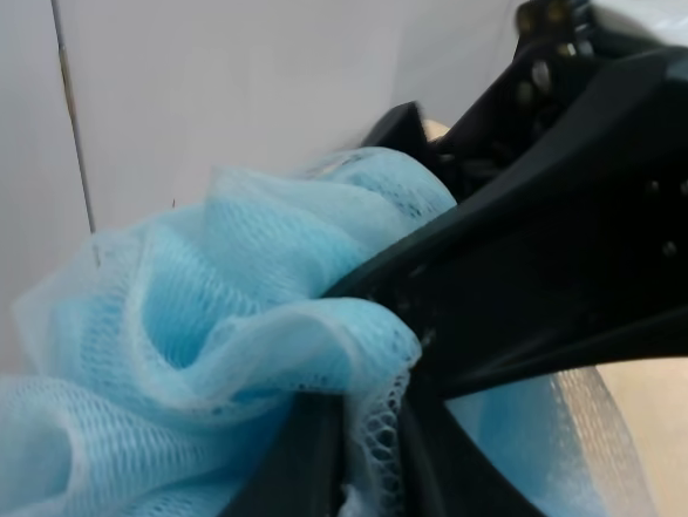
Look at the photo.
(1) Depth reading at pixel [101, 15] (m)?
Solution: 0.42m
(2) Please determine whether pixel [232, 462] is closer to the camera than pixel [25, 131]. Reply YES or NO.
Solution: YES
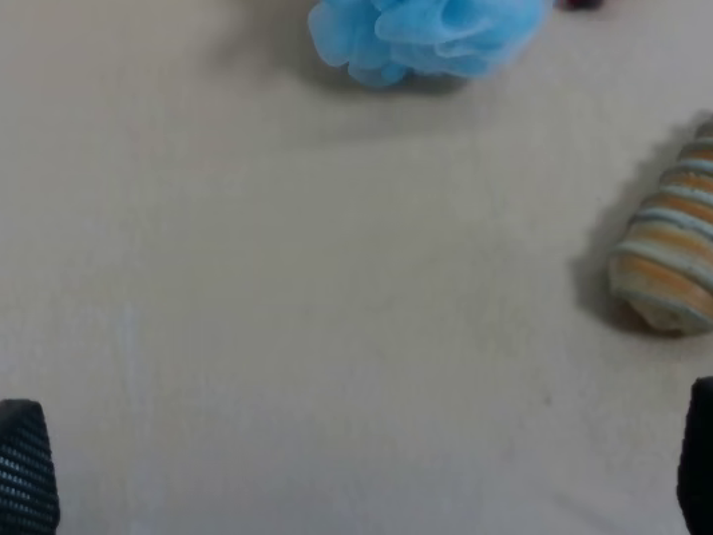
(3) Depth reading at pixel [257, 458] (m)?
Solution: 0.35m
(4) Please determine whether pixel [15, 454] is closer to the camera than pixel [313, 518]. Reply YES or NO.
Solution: YES
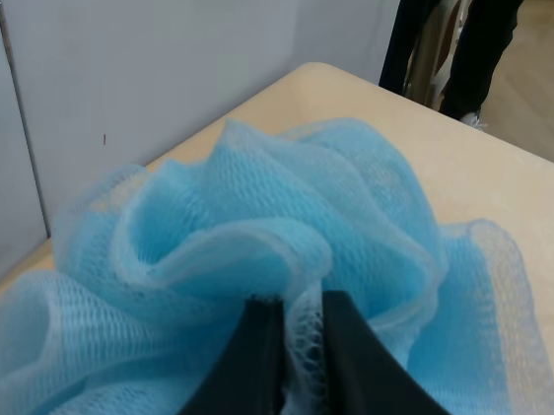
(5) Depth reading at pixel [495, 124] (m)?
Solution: 2.09m
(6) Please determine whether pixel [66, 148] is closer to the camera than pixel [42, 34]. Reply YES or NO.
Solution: NO
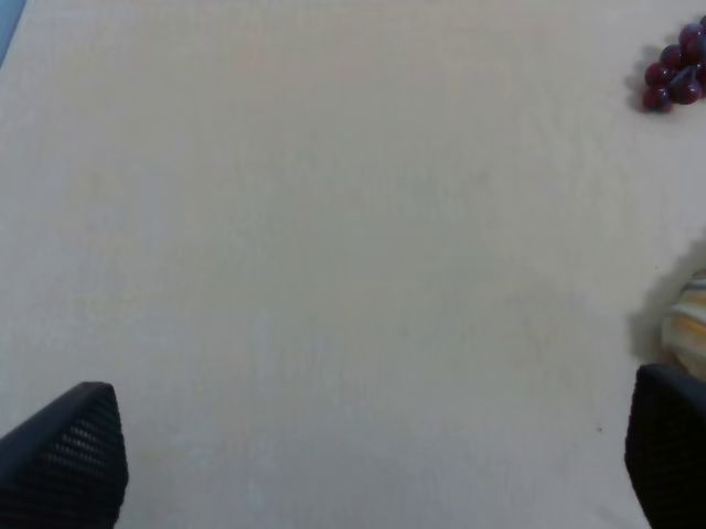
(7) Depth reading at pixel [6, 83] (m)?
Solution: 0.50m
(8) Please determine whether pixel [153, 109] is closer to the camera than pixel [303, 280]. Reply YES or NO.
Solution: NO
